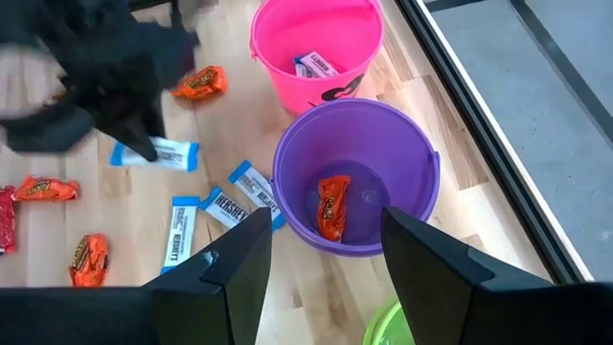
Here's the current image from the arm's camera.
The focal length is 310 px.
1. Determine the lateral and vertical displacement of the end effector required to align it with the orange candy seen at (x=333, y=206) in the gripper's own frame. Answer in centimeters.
2.3 right and 10.8 down
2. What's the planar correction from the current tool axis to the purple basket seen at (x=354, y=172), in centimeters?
5.2 right and 8.4 down
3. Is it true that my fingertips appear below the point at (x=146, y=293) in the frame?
no
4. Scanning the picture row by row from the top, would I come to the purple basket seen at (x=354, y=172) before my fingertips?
yes
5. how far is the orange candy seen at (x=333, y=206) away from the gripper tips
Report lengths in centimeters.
25.2
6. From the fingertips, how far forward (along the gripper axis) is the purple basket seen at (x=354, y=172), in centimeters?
27.2
